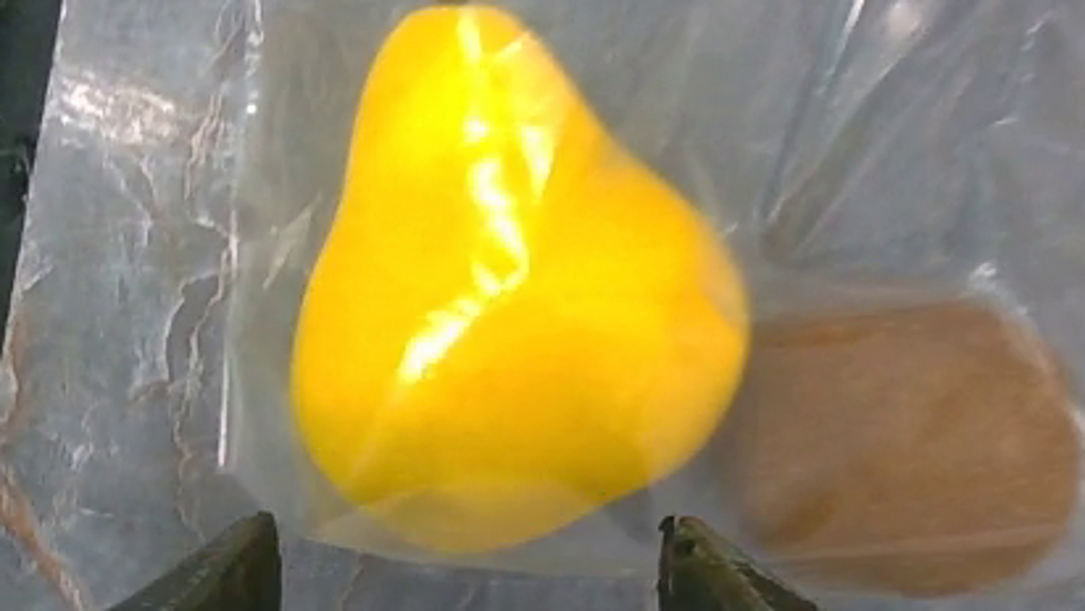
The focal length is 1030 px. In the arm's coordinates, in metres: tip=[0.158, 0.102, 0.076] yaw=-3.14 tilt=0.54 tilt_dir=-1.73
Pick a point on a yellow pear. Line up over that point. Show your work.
Yellow pear: pixel (504, 293)
Going straight down, the gripper lands at: (463, 518)
Gap right in the picture ~ 0.005 m
Gap up in the picture ~ 0.033 m
Picture right, in the arm's axes = (cos(yaw), sin(yaw)) = (cos(-3.14), sin(-3.14)) = (-1.000, -0.002)
Picture up, in the arm's axes = (-sin(yaw), cos(yaw)) = (0.002, -1.000)
Move = gap right * picture right + gap up * picture up = 0.005 * (-1.000, -0.002) + 0.033 * (0.002, -1.000) = (-0.005, -0.033) m
New position = tip + move = (0.158, 0.102) + (-0.005, -0.033) = (0.153, 0.069) m
Length of the move = sqrt((-0.005)**2 + (-0.033)**2) = 0.033 m
Lined up before moving (within 0.02 m)? 0.033 >= 0.02, so no
